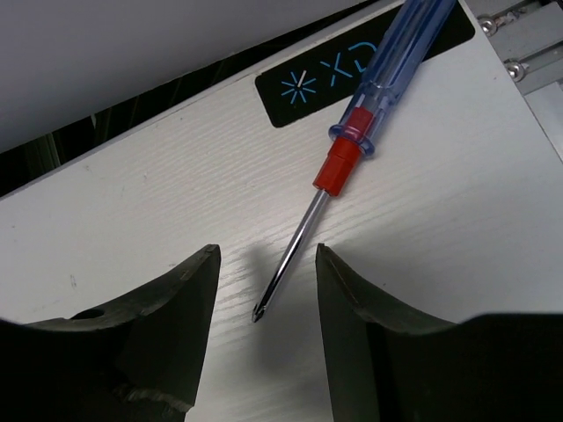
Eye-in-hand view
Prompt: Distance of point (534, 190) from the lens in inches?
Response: approx. 6 in

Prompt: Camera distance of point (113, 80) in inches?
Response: approx. 8 in

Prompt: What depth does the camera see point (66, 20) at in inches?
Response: approx. 6 in

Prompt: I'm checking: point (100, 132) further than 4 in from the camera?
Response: yes

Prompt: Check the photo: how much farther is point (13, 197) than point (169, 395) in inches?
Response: approx. 5 in

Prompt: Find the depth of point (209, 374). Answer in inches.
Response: approx. 7 in

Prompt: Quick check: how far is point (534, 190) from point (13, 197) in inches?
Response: approx. 11 in

